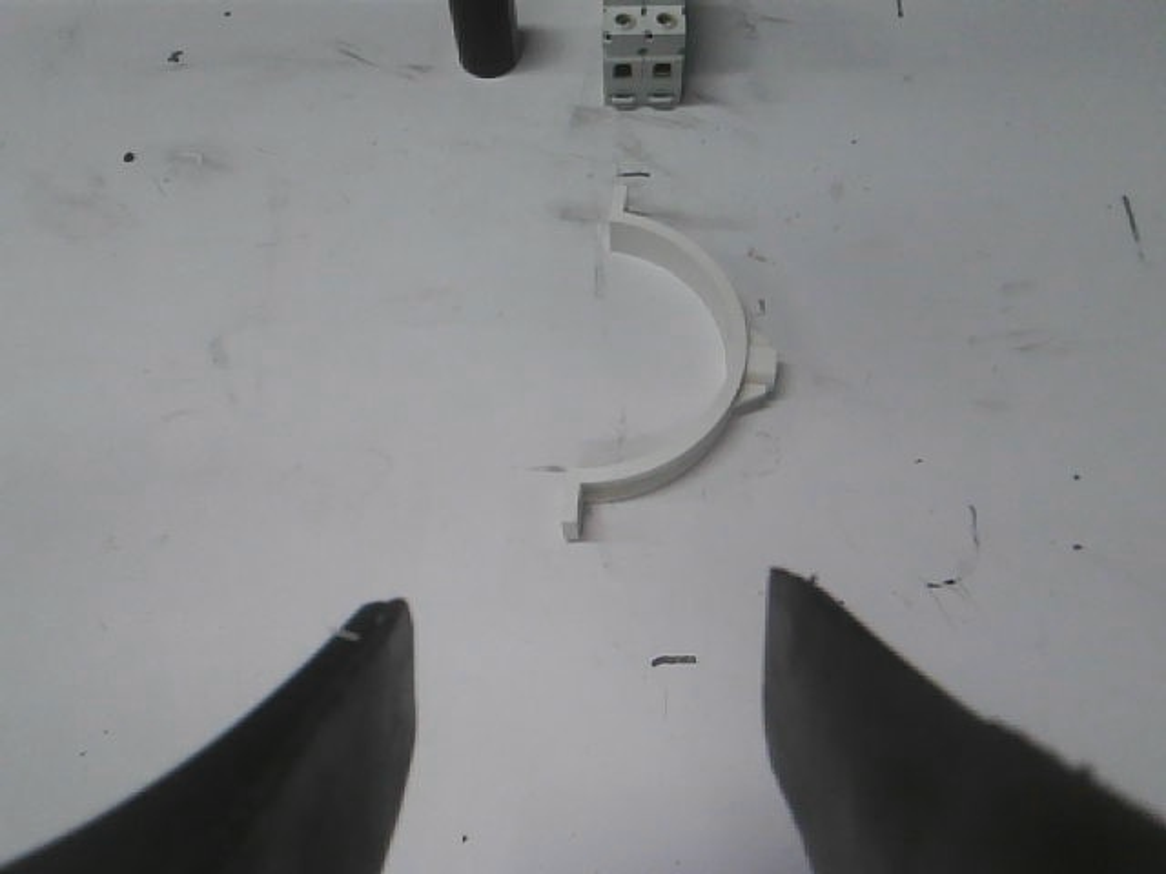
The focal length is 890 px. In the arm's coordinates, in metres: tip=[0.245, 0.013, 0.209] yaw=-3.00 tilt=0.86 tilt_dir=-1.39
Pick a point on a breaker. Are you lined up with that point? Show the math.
Breaker: at (645, 35)
Going straight down, the gripper lands at: (632, 813)
Gap right in the picture ≈ 0.020 m
Gap up in the picture ≈ 0.300 m
Picture right, in the arm's axes = (cos(yaw), sin(yaw)) = (cos(-3.00), sin(-3.00)) = (-0.990, -0.141)
Picture up, in the arm's axes = (-sin(yaw), cos(yaw)) = (0.141, -0.990)
Move = gap right · picture right + gap up · picture up = 0.020 · (-0.990, -0.141) + 0.300 · (0.141, -0.990) = (0.022, -0.300) m
Goal = tip + move = (0.245, 0.013) + (0.022, -0.300) = (0.267, -0.287) m
Length of the move = √(0.022² + (-0.300)²) = 0.301 m
Lined up (within 0.02 m)? 0.301 ≥ 0.02, so no
